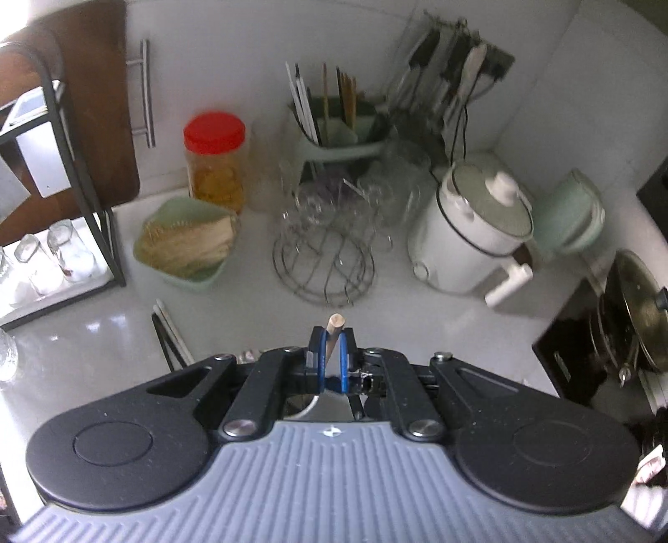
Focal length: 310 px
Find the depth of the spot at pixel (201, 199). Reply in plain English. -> That's 45.8 cm.
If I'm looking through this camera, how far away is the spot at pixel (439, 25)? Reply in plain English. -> Its depth is about 41.2 cm.
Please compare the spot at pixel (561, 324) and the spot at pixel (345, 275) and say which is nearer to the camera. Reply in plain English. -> The spot at pixel (345, 275) is in front.
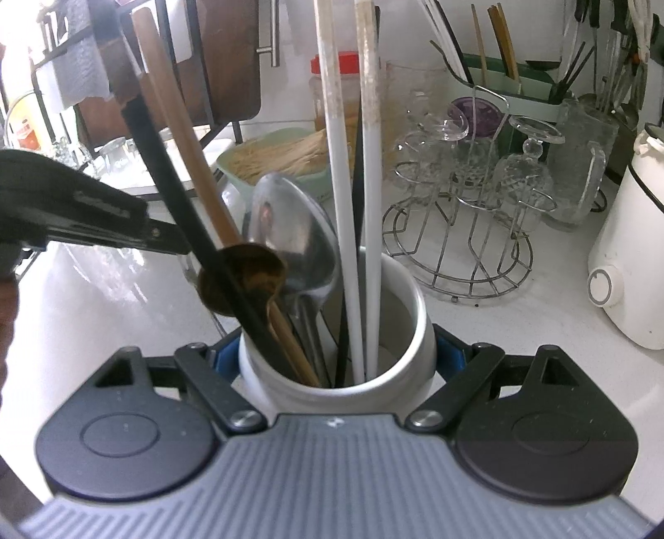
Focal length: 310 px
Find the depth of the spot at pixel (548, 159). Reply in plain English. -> That's 25.0 cm.
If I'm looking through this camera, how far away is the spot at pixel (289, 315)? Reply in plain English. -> Its depth is about 9.7 cm.
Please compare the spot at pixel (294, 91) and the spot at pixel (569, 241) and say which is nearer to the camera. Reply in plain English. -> The spot at pixel (569, 241) is in front.
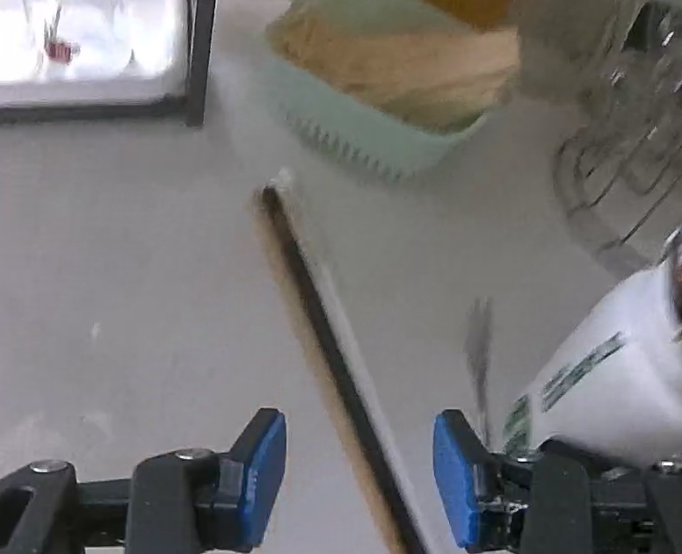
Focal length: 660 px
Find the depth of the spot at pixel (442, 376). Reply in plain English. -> That's 32.9 cm.
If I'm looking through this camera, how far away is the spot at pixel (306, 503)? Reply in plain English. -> Its depth is about 27.4 cm.
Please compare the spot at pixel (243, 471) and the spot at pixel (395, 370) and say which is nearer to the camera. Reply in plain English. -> The spot at pixel (243, 471) is in front.
